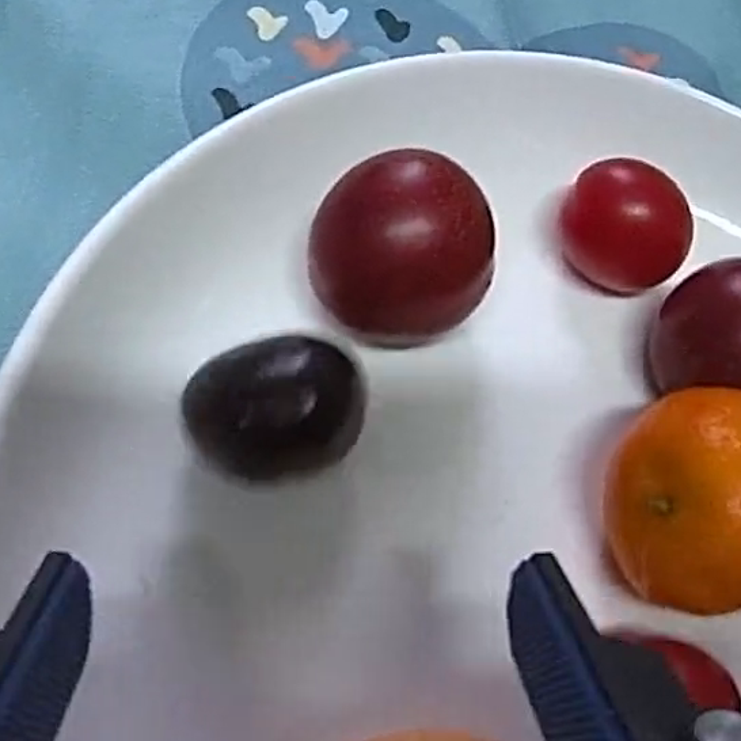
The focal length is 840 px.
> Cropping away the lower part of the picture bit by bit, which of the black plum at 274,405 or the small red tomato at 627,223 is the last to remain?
The small red tomato.
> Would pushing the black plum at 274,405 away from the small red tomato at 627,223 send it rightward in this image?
No.
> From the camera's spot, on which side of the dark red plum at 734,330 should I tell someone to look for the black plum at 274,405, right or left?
Left.
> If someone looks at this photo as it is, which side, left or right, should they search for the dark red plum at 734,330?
Right.
